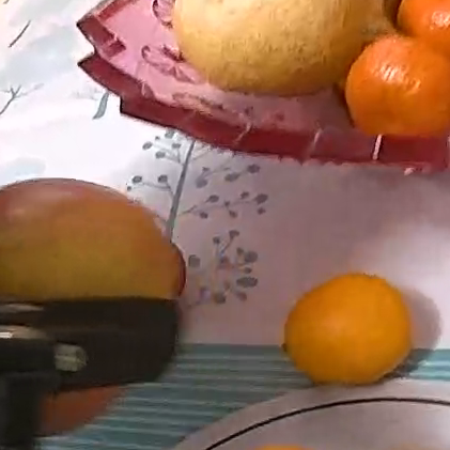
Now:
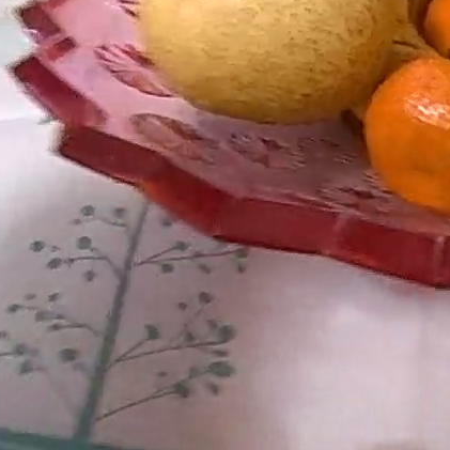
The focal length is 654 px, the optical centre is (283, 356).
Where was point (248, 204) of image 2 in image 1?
[264, 133]
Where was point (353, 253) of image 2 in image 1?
[323, 153]
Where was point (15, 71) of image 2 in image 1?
[81, 64]
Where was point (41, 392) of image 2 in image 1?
hidden
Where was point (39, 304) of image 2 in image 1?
hidden
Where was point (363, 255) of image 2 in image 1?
[330, 153]
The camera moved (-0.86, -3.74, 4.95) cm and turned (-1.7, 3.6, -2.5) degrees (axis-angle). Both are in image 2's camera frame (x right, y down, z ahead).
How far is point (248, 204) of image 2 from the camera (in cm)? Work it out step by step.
Same point in image 1: (264, 133)
Lens distortion: too large to triangulate
Depth ≈ 10.8 cm
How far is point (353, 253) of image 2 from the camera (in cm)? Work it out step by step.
Same point in image 1: (323, 153)
Lens distortion: too large to triangulate
Depth ≈ 10.3 cm
